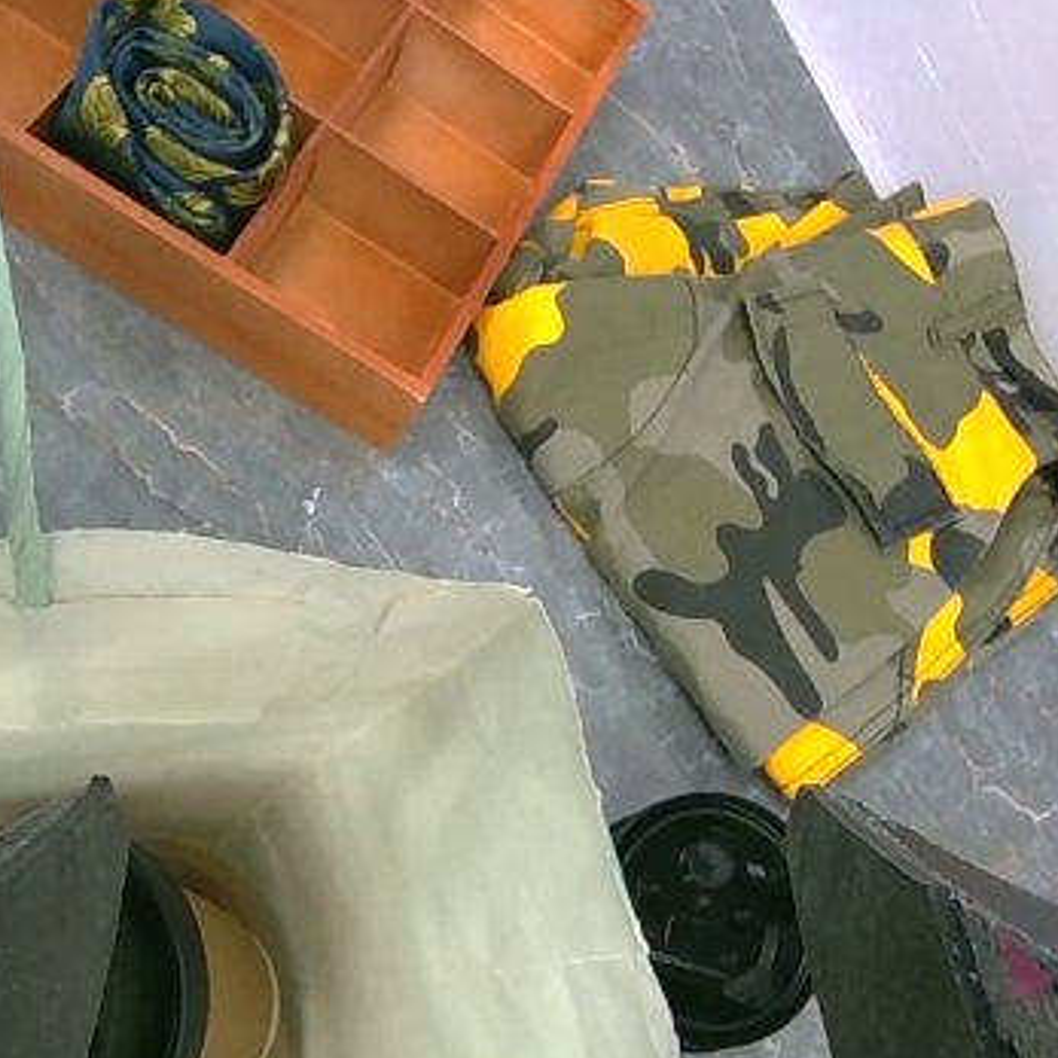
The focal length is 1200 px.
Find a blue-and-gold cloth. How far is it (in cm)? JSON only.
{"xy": [175, 105], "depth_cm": 44.6}
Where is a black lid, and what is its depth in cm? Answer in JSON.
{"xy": [702, 858], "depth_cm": 44.4}
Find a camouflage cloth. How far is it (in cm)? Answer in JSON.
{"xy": [791, 407], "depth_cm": 53.1}
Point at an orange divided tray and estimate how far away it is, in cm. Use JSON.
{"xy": [452, 50], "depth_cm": 52.2}
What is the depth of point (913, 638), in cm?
51.4
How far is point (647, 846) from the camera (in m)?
0.434
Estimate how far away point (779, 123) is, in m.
0.646
